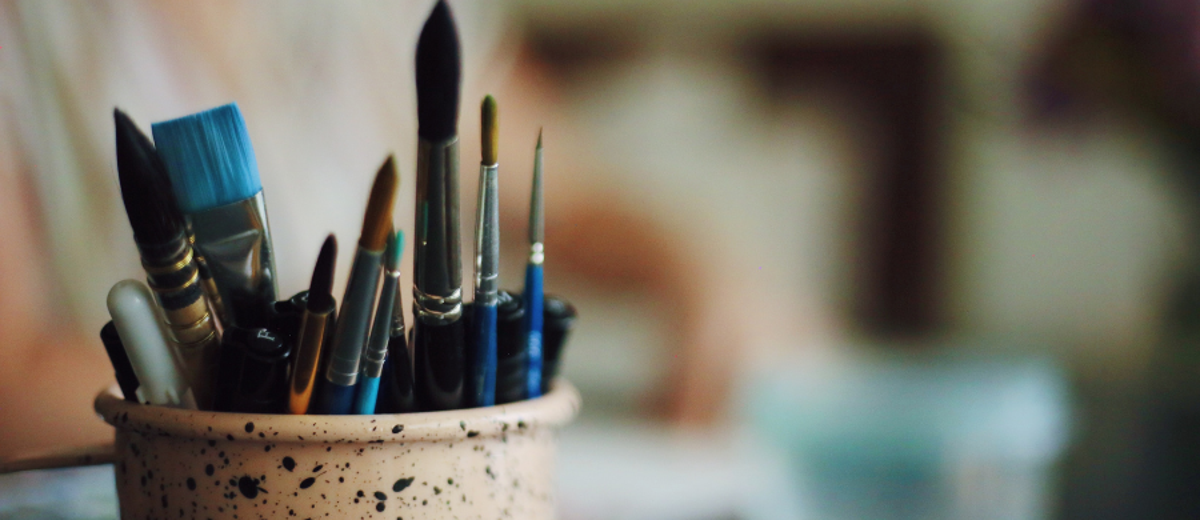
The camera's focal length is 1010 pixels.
Which spans more at its longest, the black bristle tip at pixel <144, 186> or the cup rim at pixel <342, 426>? Answer in a sentence. Answer: I'd go with the cup rim.
Please work out how wide the metal ferrule at pixel <438, 235> is. [mm] Tell me briefly. Answer: Approximately 7 mm.
Estimate depth: the cup rim at pixel <342, 426>. [mm] Tell me briefly. Answer: About 173 mm from the camera.
Can you estimate how wide the black bristle tip at pixel <144, 186> actually is (mm)? Tell me briefly. Answer: Best guess: 8 mm.
Give me the range from the camera to the blue brush handle at pixel <532, 330>. [mm] Tell me briefly. Answer: 201 mm, roughly.
Length of the metal ferrule at pixel <438, 235> (mm)? Tell me briefly. Answer: Estimated 32 mm.
What width must the gripper clear to close on the white brush handle at pixel <148, 346> (mm)? Tell me briefly. Answer: About 7 mm across.
